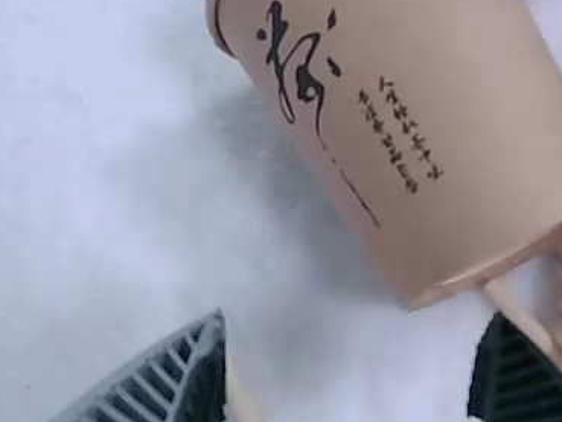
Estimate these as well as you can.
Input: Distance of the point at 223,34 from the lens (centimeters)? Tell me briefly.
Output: Seen from the camera, the point at 223,34 lies at a depth of 15.5cm.
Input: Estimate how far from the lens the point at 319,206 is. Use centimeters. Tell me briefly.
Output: Looking through the camera, the point at 319,206 is about 17.5cm away.
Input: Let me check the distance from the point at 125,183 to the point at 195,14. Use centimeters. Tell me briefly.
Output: Straight-line distance, the point at 125,183 to the point at 195,14: 5.7cm.
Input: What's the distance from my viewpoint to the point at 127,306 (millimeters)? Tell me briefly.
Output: The range from the camera to the point at 127,306 is 168mm.
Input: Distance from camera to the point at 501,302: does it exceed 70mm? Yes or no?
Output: yes
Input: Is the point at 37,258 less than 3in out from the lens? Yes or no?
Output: no
